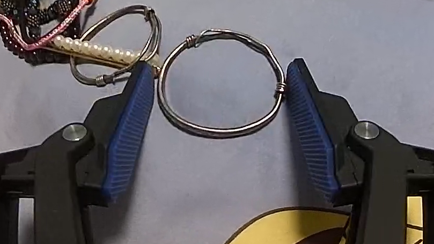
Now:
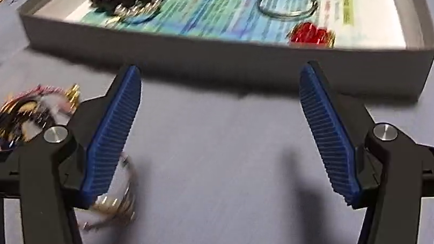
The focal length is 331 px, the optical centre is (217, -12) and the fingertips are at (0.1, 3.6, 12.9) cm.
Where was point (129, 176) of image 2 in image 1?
[153, 28]
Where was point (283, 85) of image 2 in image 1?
out of view
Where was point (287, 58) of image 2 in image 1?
out of view
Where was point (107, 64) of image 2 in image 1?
out of view
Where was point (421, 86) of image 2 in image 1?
out of view
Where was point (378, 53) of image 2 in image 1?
out of view
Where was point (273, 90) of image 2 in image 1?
out of view
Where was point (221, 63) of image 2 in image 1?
out of view
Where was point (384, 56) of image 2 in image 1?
out of view
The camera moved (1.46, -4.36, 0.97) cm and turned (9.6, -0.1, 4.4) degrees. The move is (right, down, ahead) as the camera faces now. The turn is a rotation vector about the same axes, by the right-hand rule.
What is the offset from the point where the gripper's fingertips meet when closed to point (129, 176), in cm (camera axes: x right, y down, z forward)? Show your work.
In image 1: (153, 28)
Lens distortion: too large to triangulate
Depth ≈ 13.4 cm
Right of the camera ≈ -4.1 cm
Down from the camera ≈ 8.8 cm
From the fingertips = (right, down, depth) − fingertips = (-4.1, 8.8, 13.4) − (0.1, 3.6, 12.9) = (-4.2, 5.2, 0.5) cm
Is that point where the fingertips would close? no
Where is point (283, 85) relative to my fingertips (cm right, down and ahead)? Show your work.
In image 1: out of view, so can't triangulate
Depth ≈ 17.2 cm
Right of the camera ≈ 3.6 cm
Down from the camera ≈ 5.2 cm
From the fingertips = (right, down, depth) − fingertips = (3.6, 5.2, 17.2) − (0.1, 3.6, 12.9) = (3.5, 1.6, 4.3) cm
Is that point where the fingertips would close? no
